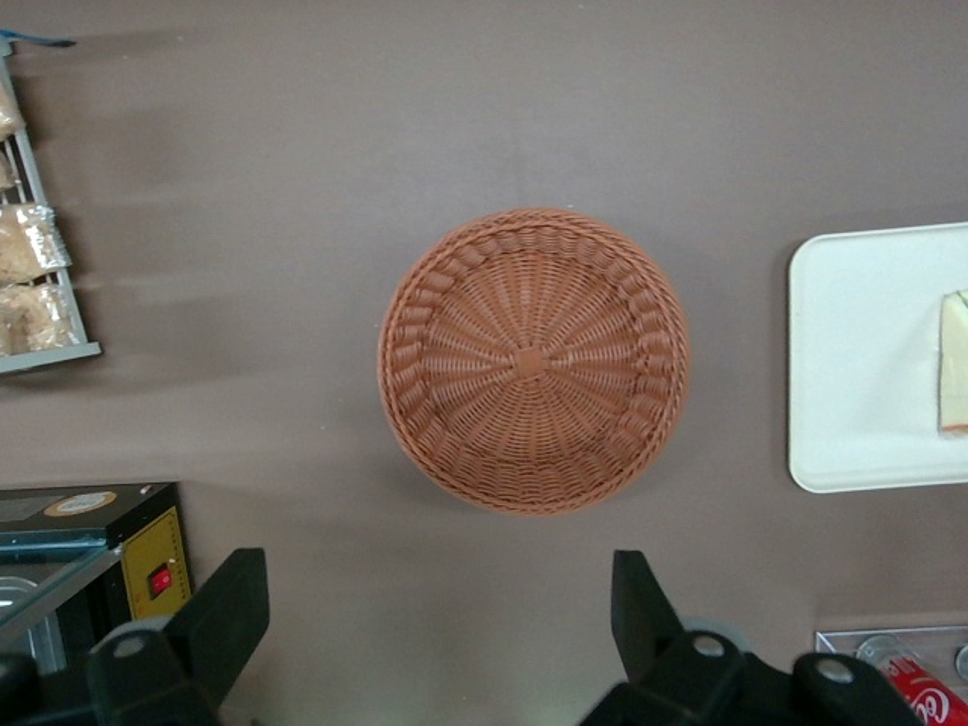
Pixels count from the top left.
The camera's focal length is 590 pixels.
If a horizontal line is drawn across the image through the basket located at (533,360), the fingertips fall below it.
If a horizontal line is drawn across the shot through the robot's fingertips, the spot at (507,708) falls below it.
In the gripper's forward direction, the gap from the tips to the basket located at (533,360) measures 17.1 inches.
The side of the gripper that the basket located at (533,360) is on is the right.
